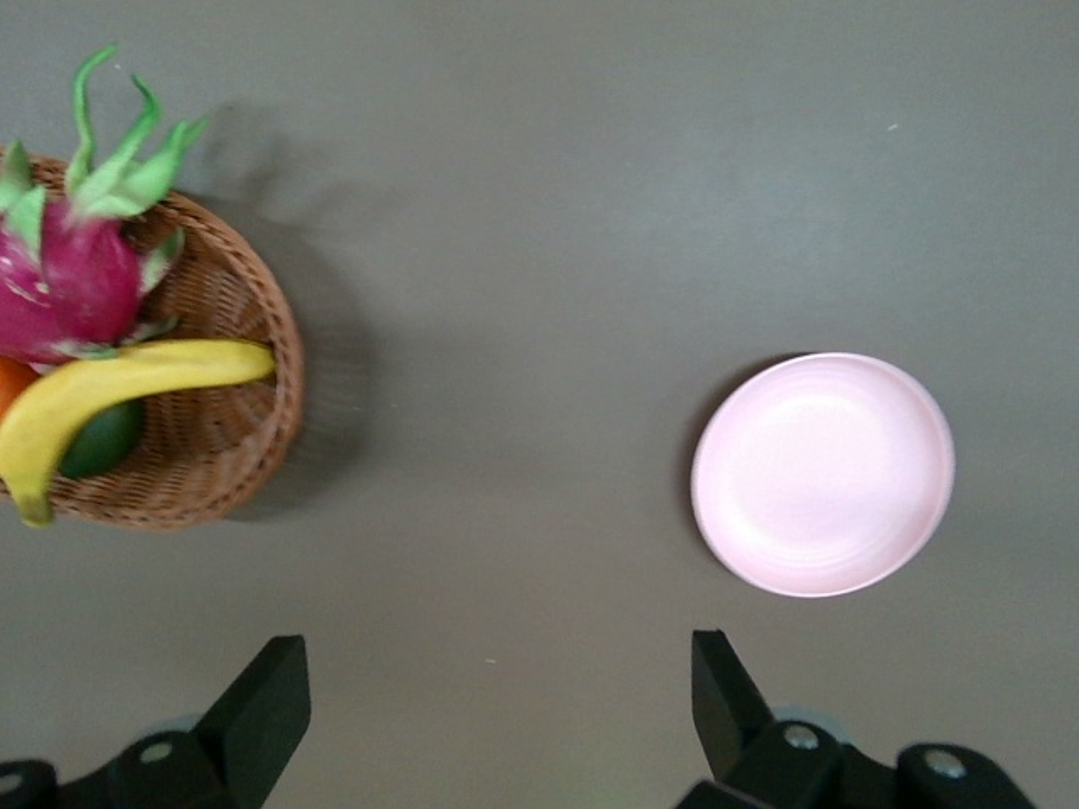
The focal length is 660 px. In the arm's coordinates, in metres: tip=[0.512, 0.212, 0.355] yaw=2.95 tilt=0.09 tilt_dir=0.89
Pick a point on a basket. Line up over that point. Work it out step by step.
Basket: pixel (214, 442)
Going straight down, the gripper lands at: (544, 395)
Gap right in the picture ≈ -0.258 m
Gap up in the picture ≈ -0.033 m
Picture right, in the arm's axes = (cos(yaw), sin(yaw)) = (cos(2.95), sin(2.95)) = (-0.982, 0.190)
Picture up, in the arm's axes = (-sin(yaw), cos(yaw)) = (-0.190, -0.982)
Move = gap right × picture right + gap up × picture up = -0.258 × (-0.982, 0.190) + (-0.033) × (-0.190, -0.982) = (0.260, -0.017) m
Goal = tip + move = (0.512, 0.212) + (0.260, -0.017) = (0.772, 0.195) m
Distance to move = √(0.260² + (-0.017)²) = 0.261 m
Lined up before moving (within 0.02 m)? 0.261 ≥ 0.02, so no
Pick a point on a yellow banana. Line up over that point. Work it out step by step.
Yellow banana: pixel (51, 412)
Going straight down, the gripper lands at: (544, 395)
Gap right in the picture ≈ -0.317 m
Gap up in the picture ≈ 0.010 m (measured parallel to the ground, though from here the point appears below the landing spot)
Picture right, in the arm's axes = (cos(yaw), sin(yaw)) = (cos(2.95), sin(2.95)) = (-0.982, 0.190)
Picture up, in the arm's axes = (-sin(yaw), cos(yaw)) = (-0.190, -0.982)
Move = gap right × picture right + gap up × picture up = -0.317 × (-0.982, 0.190) + 0.010 × (-0.190, -0.982) = (0.309, -0.070) m
Goal = tip + move = (0.512, 0.212) + (0.309, -0.070) = (0.821, 0.142) m
Distance to move = √(0.309² + (-0.070)²) = 0.317 m
Lined up before moving (within 0.02 m)? 0.317 ≥ 0.02, so no
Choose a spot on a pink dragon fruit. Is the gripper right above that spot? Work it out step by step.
Pink dragon fruit: pixel (76, 285)
Going straight down, the gripper lands at: (544, 395)
Gap right in the picture ≈ -0.284 m
Gap up in the picture ≈ 0.090 m
Picture right, in the arm's axes = (cos(yaw), sin(yaw)) = (cos(2.95), sin(2.95)) = (-0.982, 0.190)
Picture up, in the arm's axes = (-sin(yaw), cos(yaw)) = (-0.190, -0.982)
Move = gap right × picture right + gap up × picture up = -0.284 × (-0.982, 0.190) + 0.090 × (-0.190, -0.982) = (0.262, -0.142) m
Goal = tip + move = (0.512, 0.212) + (0.262, -0.142) = (0.774, 0.070) m
Distance to move = √(0.262² + (-0.142)²) = 0.298 m
Lined up (within 0.02 m)? 0.298 ≥ 0.02, so no
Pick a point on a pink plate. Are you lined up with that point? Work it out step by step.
Pink plate: pixel (826, 462)
Going straight down, the gripper lands at: (544, 395)
Gap right in the picture ≈ 0.223 m
Gap up in the picture ≈ -0.056 m
Picture right, in the arm's axes = (cos(yaw), sin(yaw)) = (cos(2.95), sin(2.95)) = (-0.982, 0.190)
Picture up, in the arm's axes = (-sin(yaw), cos(yaw)) = (-0.190, -0.982)
Move = gap right × picture right + gap up × picture up = 0.223 × (-0.982, 0.190) + (-0.056) × (-0.190, -0.982) = (-0.208, 0.097) m
Goal = tip + move = (0.512, 0.212) + (-0.208, 0.097) = (0.304, 0.309) m
Distance to move = √((-0.208)² + 0.097²) = 0.230 m
Lined up (within 0.02 m)? 0.230 ≥ 0.02, so no
